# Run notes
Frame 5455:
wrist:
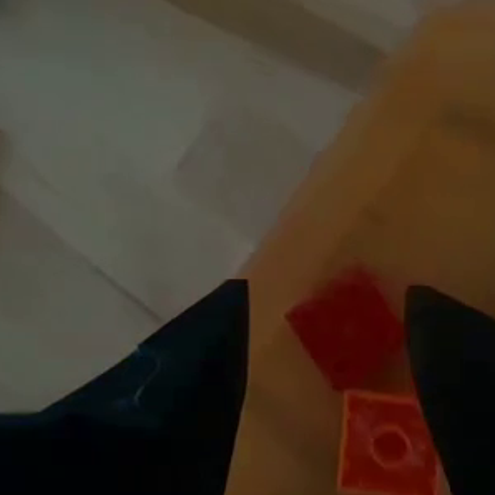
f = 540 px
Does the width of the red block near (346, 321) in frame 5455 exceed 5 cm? nope
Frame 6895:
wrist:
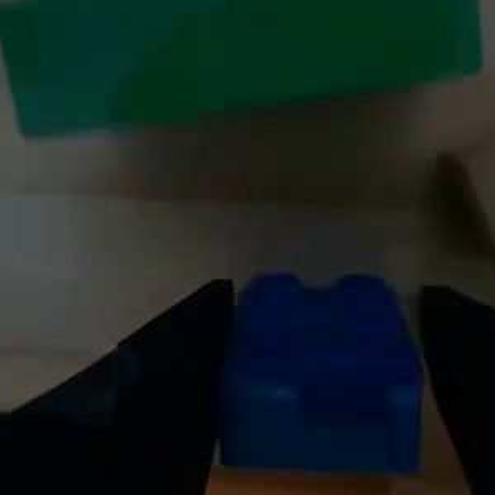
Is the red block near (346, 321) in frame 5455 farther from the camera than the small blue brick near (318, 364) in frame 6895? yep
